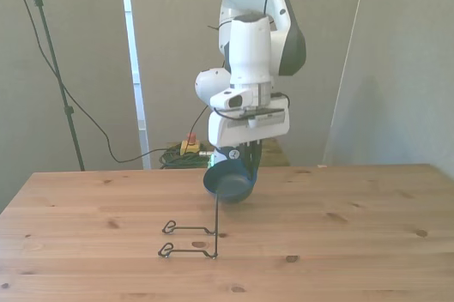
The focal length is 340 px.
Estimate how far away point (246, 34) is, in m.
0.65
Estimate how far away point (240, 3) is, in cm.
84.5
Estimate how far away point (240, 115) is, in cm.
70.9
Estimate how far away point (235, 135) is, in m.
0.73
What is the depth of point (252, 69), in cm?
67.2
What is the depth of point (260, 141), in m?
0.77
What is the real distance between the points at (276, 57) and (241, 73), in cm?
11.2
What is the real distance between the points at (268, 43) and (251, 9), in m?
0.26
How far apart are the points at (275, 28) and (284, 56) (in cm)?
11.8
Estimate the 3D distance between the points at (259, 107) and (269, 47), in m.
0.12
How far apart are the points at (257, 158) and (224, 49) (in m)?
0.25
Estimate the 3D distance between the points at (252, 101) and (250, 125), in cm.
5.9
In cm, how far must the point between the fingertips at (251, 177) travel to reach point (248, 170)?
2.4
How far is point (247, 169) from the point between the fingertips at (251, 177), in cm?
2.5
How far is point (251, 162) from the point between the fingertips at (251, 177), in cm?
4.2
